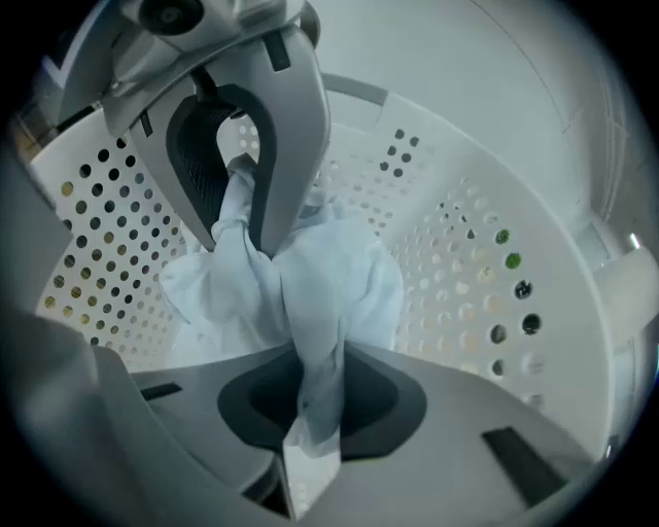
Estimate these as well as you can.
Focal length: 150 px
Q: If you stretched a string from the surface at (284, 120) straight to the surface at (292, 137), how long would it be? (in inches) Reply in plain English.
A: Around 0.2 inches.
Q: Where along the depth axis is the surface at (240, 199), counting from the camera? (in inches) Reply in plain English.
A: 2.7 inches.
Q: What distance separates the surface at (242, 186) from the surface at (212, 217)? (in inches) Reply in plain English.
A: It comes to 0.9 inches.
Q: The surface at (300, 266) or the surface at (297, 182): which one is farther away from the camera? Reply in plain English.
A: It's the surface at (300, 266).
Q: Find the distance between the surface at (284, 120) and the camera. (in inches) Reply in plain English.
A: Estimated at 1.4 inches.
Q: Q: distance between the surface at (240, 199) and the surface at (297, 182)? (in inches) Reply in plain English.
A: Somewhere around 1.4 inches.
